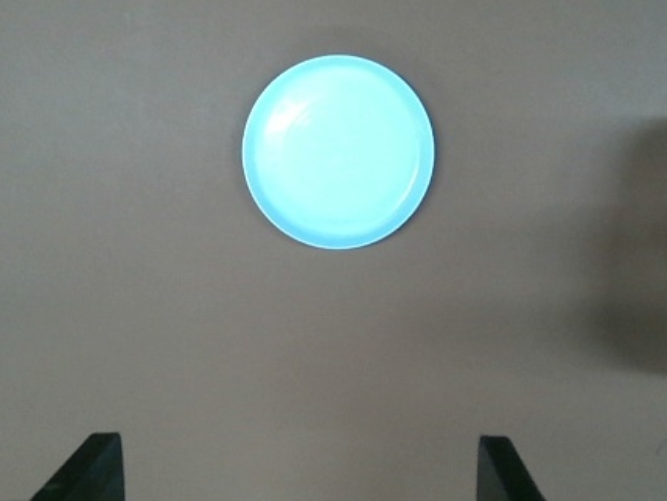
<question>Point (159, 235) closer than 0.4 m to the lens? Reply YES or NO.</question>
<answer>NO</answer>
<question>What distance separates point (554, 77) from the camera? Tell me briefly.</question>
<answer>The camera is 0.575 m from point (554, 77).</answer>
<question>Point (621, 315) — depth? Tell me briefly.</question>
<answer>About 0.606 m.</answer>
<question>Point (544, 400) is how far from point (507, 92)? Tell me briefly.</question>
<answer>About 0.316 m apart.</answer>
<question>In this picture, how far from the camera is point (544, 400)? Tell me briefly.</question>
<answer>Looks like 0.625 m.</answer>
